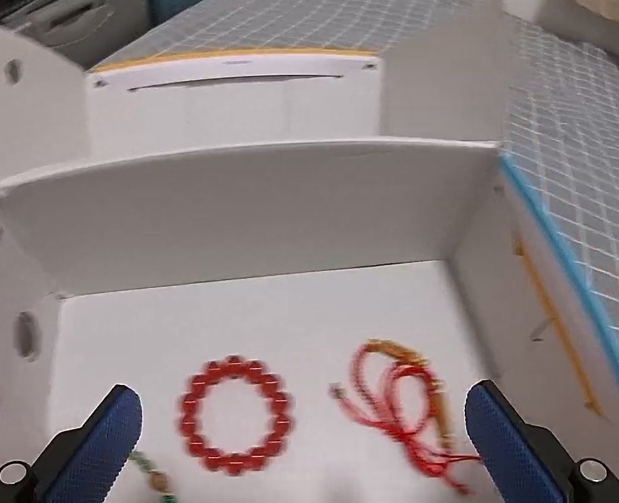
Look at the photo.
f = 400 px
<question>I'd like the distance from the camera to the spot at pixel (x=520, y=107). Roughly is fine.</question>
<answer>62 cm</answer>
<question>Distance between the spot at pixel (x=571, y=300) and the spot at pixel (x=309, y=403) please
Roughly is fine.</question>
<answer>17 cm</answer>
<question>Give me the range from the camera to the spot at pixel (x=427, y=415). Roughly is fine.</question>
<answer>24 cm</answer>
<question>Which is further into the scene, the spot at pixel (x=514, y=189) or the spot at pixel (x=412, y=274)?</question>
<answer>the spot at pixel (x=412, y=274)</answer>
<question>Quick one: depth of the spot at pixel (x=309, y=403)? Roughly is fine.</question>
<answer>25 cm</answer>
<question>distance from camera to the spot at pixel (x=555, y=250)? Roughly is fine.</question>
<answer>20 cm</answer>
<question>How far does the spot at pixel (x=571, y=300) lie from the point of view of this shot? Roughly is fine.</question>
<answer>19 cm</answer>
